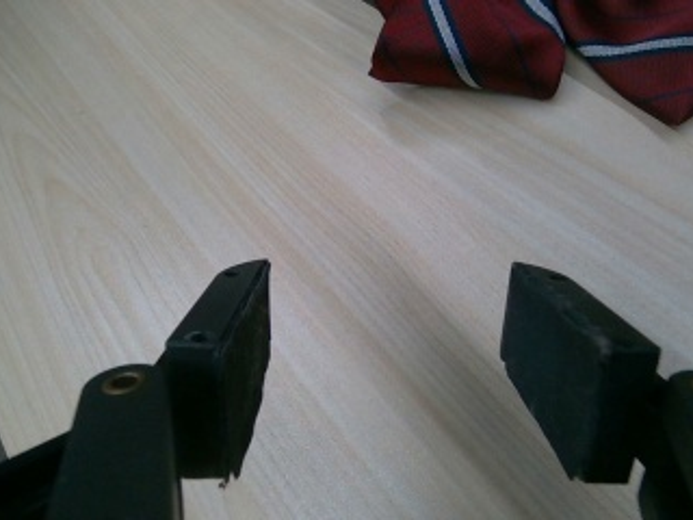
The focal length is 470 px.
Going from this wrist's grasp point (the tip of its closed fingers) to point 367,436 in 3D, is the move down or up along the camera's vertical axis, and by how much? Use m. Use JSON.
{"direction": "down", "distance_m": 0.049}

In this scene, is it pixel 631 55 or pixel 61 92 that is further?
pixel 61 92

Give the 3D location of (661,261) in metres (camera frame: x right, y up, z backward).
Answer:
(0.094, 0.000, -0.141)

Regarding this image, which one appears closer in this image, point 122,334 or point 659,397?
point 659,397

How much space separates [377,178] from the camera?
0.175 m

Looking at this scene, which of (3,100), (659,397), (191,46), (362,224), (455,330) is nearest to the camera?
(659,397)

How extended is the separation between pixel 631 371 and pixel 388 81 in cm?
13.8

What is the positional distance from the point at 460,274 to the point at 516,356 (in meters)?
0.062

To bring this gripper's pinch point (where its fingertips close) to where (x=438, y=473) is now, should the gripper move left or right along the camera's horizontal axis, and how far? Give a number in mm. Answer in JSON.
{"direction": "right", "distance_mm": 19}

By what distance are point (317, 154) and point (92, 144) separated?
11.5 cm

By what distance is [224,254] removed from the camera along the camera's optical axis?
0.596ft

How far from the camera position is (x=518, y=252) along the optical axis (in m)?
0.153

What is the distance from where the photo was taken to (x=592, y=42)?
15.9cm

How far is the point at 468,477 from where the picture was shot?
0.446ft

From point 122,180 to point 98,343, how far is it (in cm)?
7.2

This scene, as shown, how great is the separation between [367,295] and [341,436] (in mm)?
46

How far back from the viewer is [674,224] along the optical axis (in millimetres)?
143

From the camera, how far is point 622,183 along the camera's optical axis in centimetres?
15.1

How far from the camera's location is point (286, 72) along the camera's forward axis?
203mm

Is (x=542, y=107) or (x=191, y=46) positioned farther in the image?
(x=191, y=46)

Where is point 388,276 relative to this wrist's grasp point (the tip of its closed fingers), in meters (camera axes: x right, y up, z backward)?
(0.007, 0.001, -0.049)

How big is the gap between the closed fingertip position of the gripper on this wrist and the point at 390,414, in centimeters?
5.5

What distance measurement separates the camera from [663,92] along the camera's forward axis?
0.149 m

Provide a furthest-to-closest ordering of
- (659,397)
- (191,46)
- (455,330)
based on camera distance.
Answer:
(191,46) > (455,330) > (659,397)

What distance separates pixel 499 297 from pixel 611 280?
33 millimetres

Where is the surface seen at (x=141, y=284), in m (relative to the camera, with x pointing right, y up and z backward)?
(-0.082, -0.010, -0.187)

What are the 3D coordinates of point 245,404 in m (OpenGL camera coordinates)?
(-0.018, -0.026, -0.083)
